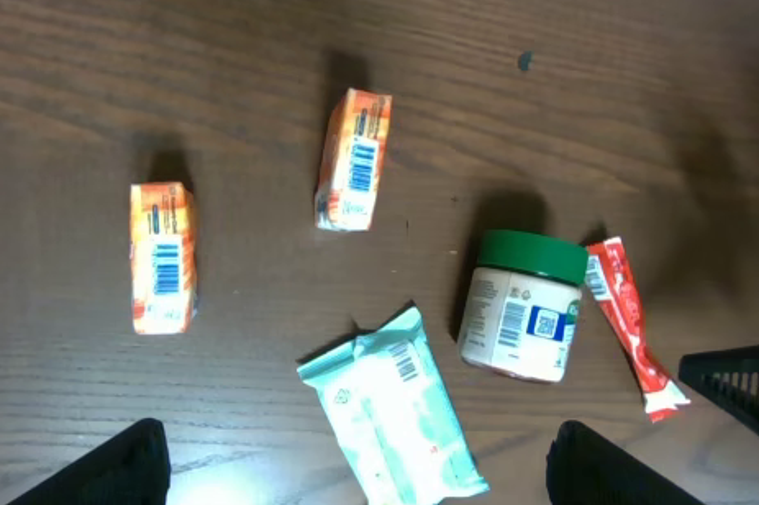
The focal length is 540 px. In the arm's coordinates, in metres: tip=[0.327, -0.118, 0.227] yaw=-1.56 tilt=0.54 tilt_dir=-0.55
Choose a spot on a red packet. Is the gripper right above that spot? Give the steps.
Red packet: pixel (610, 282)
Where the gripper would land: (232, 313)
Offset right in the picture ≈ 0.267 m
Offset up in the picture ≈ 0.017 m
Picture right, in the arm's axes = (cos(yaw), sin(yaw)) = (cos(-1.56), sin(-1.56)) = (0.011, -1.000)
Picture up, in the arm's axes = (-sin(yaw), cos(yaw)) = (1.000, 0.011)
Move = offset right × picture right + offset up × picture up = 0.267 × (0.011, -1.000) + 0.017 × (1.000, 0.011) = (0.020, -0.267) m
Target = tip + move = (0.327, -0.118) + (0.020, -0.267) = (0.347, -0.385) m
Length of the move = √(0.020² + (-0.267)²) = 0.268 m
Lined up (within 0.02 m)? 0.268 ≥ 0.02, so no
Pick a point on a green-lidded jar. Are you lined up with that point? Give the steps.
Green-lidded jar: pixel (531, 266)
Where the gripper would land: (232, 313)
Offset right in the picture ≈ 0.162 m
Offset up in the picture ≈ 0.029 m
Picture right, in the arm's axes = (cos(yaw), sin(yaw)) = (cos(-1.56), sin(-1.56)) = (0.011, -1.000)
Picture up, in the arm's axes = (-sin(yaw), cos(yaw)) = (1.000, 0.011)
Move = offset right × picture right + offset up × picture up = 0.162 × (0.011, -1.000) + 0.029 × (1.000, 0.011) = (0.031, -0.162) m
Target = tip + move = (0.327, -0.118) + (0.031, -0.162) = (0.358, -0.280) m
Length of the move = √(0.031² + (-0.162)²) = 0.165 m
Lined up (within 0.02 m)? 0.165 ≥ 0.02, so no
